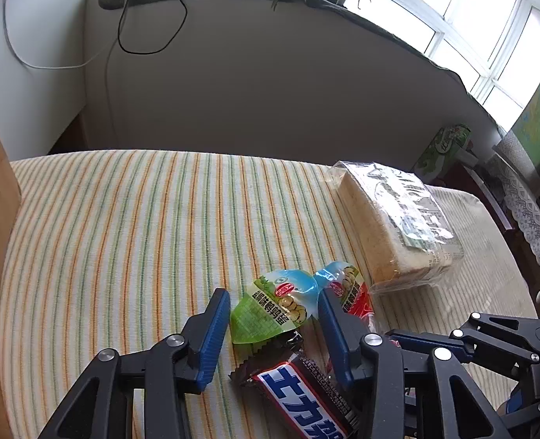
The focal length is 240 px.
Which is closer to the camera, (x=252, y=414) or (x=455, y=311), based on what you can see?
(x=252, y=414)

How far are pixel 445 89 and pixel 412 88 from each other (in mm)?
149

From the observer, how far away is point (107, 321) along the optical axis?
0.316 ft

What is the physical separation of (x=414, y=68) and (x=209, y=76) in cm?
54.8

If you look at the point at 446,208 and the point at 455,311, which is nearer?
the point at 455,311

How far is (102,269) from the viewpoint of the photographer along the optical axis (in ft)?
0.367

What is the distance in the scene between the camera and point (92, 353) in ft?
0.272

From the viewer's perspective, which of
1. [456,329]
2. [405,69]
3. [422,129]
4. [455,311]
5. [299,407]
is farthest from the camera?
[422,129]

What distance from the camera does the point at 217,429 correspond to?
8.0 centimetres

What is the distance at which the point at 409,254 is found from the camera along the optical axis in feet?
0.453

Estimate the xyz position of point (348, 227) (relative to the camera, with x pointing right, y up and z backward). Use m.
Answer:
(0.062, -0.006, -0.185)

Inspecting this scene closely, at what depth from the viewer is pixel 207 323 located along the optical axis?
87 mm

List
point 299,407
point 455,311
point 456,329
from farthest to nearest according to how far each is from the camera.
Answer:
point 455,311
point 456,329
point 299,407

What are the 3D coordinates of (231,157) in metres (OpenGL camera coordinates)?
(-0.034, 0.054, -0.203)

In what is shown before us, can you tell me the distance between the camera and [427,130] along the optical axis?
67.6 cm

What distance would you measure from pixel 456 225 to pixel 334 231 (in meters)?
0.207

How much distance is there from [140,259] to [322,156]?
0.664 m

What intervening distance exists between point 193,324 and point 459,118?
100.3 centimetres

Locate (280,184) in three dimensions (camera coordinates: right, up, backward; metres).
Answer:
(0.009, 0.028, -0.196)

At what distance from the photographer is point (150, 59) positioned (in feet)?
1.281

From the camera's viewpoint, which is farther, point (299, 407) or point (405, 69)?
point (405, 69)

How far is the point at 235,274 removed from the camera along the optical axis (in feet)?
0.448

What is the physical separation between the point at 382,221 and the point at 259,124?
0.509 meters
